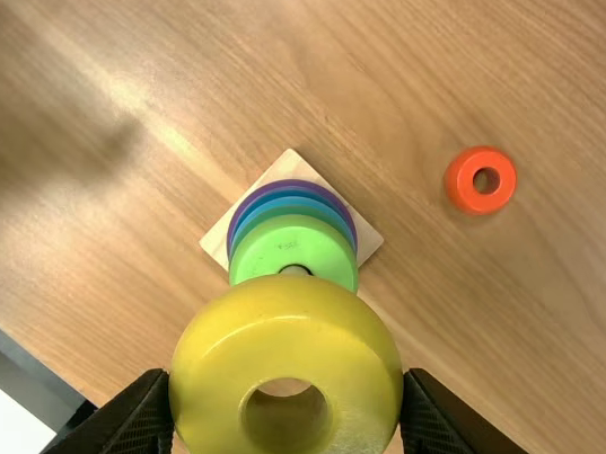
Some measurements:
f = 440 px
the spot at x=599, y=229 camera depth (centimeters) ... 30.3
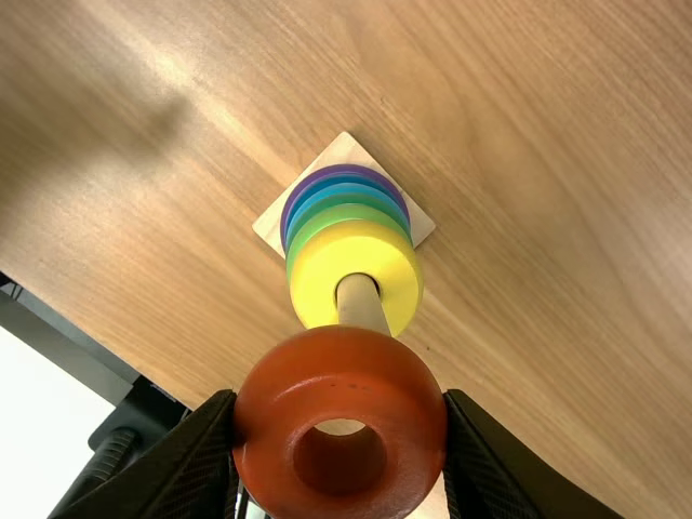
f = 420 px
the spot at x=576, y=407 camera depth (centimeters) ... 33.1
